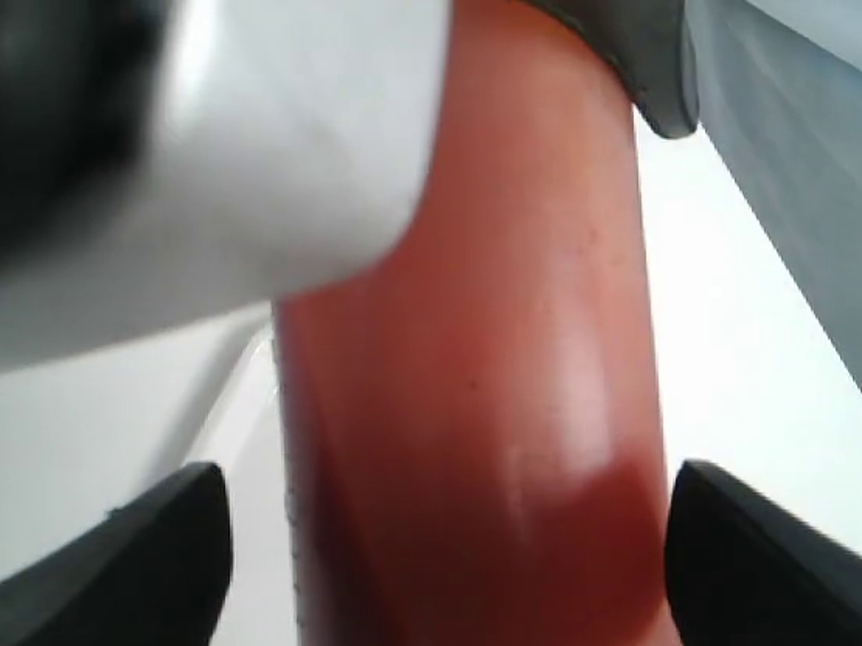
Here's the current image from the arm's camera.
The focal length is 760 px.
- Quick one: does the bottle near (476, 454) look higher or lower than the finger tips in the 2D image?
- higher
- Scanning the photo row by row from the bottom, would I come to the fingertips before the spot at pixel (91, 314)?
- yes
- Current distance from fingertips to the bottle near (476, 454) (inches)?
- 0.9 inches
